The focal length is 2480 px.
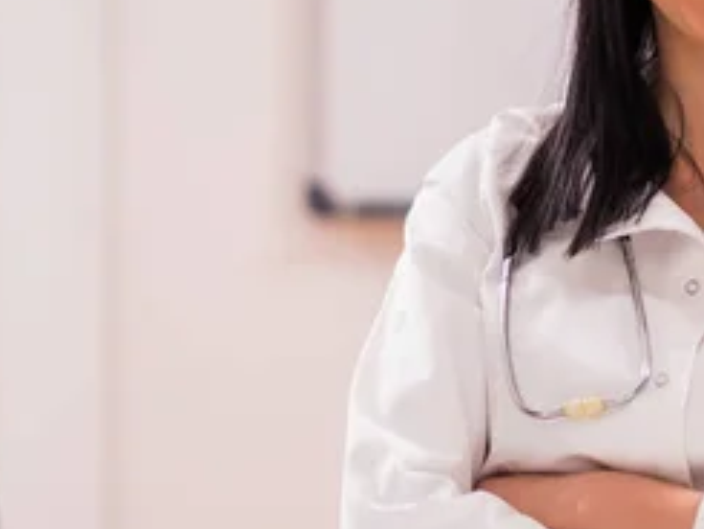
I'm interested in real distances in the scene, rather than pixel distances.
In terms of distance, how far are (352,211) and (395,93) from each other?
0.60 ft

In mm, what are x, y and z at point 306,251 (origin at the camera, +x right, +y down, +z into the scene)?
(-67, -19, 3643)

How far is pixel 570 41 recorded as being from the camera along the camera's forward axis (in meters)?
2.39

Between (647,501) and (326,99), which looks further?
(326,99)

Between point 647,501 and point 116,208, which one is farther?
point 116,208

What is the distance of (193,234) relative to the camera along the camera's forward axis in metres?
3.68

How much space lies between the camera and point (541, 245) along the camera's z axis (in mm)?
2138

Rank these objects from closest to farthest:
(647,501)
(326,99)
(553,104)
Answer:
(647,501) → (553,104) → (326,99)

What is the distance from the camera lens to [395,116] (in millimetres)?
3581

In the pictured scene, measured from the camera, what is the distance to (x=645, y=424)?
6.60 ft

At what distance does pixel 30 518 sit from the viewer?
11.6 ft

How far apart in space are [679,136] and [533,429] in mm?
306

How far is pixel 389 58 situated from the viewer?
11.7ft

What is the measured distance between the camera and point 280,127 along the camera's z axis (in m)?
3.64

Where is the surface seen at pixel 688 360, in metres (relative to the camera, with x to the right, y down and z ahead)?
(0.28, 0.08, 2.02)

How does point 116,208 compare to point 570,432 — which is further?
point 116,208

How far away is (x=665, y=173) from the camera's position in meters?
2.14

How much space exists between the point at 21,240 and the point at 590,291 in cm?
153

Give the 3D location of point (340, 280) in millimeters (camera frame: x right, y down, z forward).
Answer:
(-17, 23, 3636)

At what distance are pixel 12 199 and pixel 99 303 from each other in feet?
0.93

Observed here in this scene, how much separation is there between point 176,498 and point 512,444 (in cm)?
170

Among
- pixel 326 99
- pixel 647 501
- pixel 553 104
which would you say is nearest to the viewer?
pixel 647 501

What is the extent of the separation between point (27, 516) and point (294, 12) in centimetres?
81
